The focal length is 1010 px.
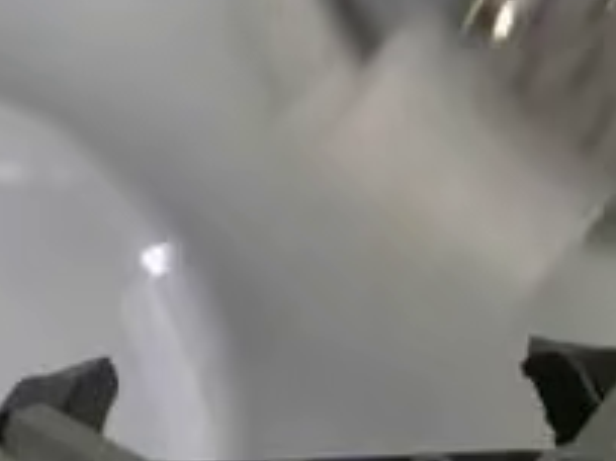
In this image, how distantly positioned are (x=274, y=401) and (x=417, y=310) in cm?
8.8

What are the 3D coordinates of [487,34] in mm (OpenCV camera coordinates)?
(64, -71, 361)

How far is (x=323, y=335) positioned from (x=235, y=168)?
0.095m

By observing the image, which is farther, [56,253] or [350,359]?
[350,359]

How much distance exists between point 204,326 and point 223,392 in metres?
0.032

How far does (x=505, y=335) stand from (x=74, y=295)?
0.228 meters

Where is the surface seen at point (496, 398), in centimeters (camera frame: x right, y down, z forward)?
(9.8, 8.7, 54.2)

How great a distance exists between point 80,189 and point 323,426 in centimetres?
17.2

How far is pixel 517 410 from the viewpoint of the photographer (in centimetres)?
54.6

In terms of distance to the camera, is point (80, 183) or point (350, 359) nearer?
point (80, 183)

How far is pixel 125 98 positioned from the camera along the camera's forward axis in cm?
47.9

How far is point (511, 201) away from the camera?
322 millimetres

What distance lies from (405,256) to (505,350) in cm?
7.6

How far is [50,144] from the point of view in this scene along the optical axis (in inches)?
17.54

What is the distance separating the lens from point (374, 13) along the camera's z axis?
0.333m

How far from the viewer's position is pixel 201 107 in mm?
491

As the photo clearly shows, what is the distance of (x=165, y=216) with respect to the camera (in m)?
0.487

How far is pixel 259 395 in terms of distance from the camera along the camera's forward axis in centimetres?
50.3

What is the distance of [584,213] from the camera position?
32.6cm

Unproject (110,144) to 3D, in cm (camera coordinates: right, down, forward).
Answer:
(-9.5, -4.2, 47.8)
